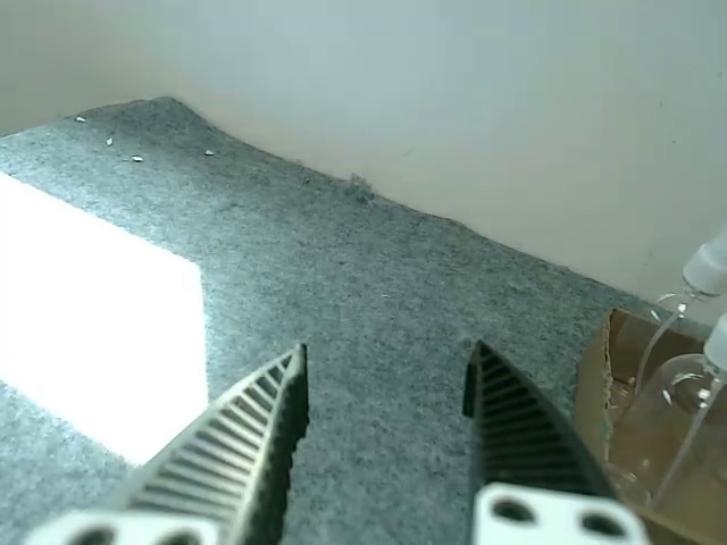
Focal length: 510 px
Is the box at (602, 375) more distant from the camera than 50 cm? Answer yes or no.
no
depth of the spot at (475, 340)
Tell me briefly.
Looks like 37.1 cm.
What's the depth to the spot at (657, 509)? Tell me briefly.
The camera is 28.4 cm from the spot at (657, 509).
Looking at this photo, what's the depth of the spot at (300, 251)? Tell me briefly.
Depth: 41.9 cm.
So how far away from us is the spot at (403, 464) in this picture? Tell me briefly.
About 27.7 cm from the camera.
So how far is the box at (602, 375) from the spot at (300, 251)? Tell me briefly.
I get 23.8 cm.
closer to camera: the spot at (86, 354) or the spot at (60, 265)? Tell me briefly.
The spot at (86, 354) is the nearer one.
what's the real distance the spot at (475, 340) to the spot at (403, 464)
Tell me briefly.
Close to 12.4 cm.
